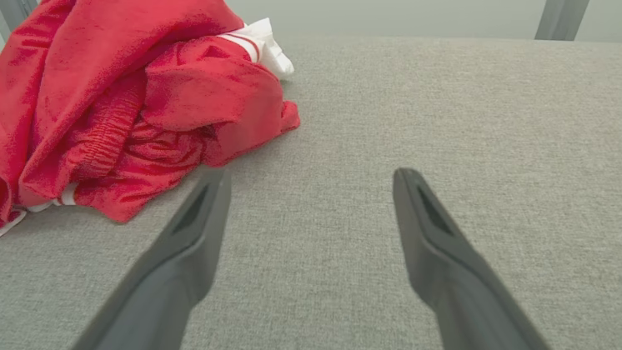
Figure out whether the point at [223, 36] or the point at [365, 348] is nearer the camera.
the point at [365, 348]
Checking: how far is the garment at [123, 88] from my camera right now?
24.8 centimeters
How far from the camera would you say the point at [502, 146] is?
29.6 centimeters
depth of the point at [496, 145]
29.6 centimeters
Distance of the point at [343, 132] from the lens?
31.5 centimeters
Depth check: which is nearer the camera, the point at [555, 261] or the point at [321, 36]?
the point at [555, 261]
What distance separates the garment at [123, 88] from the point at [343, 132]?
15.8 centimeters
